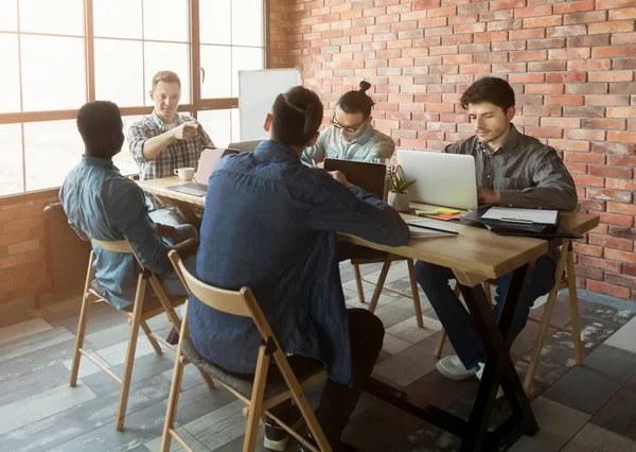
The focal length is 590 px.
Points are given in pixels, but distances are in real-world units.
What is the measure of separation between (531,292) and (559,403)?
1.65 feet

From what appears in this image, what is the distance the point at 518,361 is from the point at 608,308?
4.35 feet

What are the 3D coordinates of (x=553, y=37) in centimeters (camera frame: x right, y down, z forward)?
(155, -123, 389)

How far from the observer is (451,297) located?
258 cm

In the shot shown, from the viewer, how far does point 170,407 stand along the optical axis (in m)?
2.03

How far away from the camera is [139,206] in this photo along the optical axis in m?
2.32

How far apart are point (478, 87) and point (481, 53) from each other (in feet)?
5.50

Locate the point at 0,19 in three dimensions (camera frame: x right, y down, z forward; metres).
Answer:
(-1.94, -1.26, 3.63)

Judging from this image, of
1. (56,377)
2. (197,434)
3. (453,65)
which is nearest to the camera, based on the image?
(197,434)

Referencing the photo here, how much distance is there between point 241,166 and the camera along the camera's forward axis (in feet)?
5.91

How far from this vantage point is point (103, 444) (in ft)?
7.52

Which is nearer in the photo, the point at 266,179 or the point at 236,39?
the point at 266,179

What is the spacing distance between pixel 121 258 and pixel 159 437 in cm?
74

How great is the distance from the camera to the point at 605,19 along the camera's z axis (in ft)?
12.0

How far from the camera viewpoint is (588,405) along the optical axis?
8.39 ft

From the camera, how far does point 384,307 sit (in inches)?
146

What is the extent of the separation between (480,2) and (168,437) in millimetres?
3583

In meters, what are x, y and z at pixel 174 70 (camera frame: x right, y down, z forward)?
(-1.15, -1.25, 4.77)

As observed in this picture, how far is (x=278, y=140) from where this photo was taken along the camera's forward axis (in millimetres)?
1866

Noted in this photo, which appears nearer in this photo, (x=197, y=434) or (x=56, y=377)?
(x=197, y=434)

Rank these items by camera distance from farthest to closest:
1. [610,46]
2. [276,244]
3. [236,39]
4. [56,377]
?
[236,39]
[610,46]
[56,377]
[276,244]

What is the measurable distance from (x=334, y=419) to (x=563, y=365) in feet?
4.79
